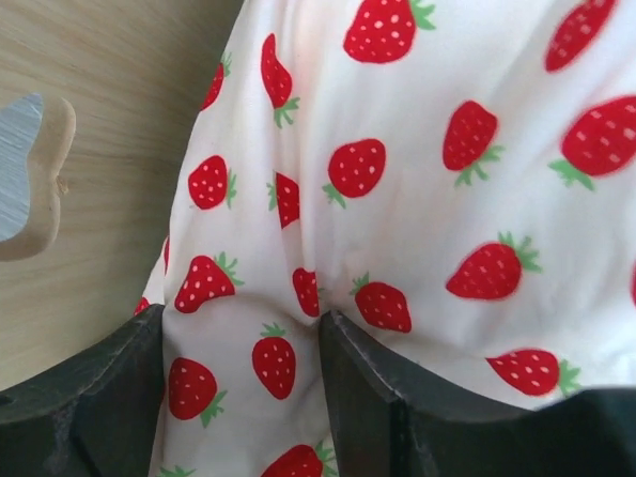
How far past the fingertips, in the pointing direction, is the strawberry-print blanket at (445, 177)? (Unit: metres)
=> 0.006
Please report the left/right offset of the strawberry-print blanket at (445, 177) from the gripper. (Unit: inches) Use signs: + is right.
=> 2.0
